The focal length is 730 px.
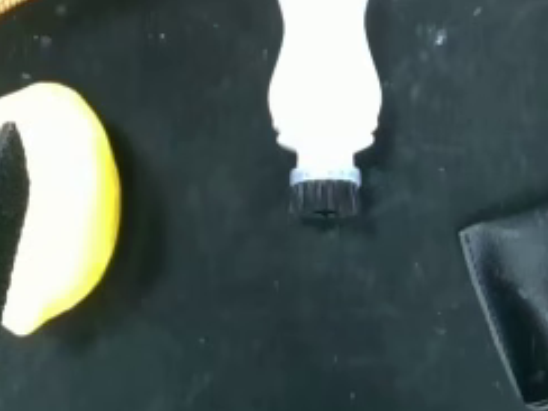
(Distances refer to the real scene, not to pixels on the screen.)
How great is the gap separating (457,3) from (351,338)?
6.09 inches

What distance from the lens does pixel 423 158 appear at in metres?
0.31

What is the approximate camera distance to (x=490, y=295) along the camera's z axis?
11.51 inches

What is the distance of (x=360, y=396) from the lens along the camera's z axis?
0.932 feet

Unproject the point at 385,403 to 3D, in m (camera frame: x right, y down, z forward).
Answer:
(0.042, 0.075, 0.284)

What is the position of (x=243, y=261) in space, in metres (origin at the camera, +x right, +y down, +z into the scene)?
(-0.012, 0.022, 0.291)

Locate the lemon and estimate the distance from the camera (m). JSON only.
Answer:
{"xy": [66, 205], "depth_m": 0.241}

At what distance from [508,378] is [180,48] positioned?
0.19m

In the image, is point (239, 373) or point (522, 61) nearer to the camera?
point (239, 373)

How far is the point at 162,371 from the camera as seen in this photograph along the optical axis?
0.916 feet

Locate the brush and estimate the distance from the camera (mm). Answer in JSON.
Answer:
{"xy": [320, 7], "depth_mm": 286}

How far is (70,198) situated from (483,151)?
172mm

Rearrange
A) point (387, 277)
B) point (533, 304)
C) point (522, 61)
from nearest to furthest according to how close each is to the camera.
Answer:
point (533, 304) < point (387, 277) < point (522, 61)

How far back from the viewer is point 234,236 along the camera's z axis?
29.3 centimetres

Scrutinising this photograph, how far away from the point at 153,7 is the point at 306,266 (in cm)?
13.0

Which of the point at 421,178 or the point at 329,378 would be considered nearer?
the point at 329,378

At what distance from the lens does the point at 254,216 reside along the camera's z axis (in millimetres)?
295

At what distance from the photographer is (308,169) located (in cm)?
27.3

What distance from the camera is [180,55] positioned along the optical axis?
307 mm
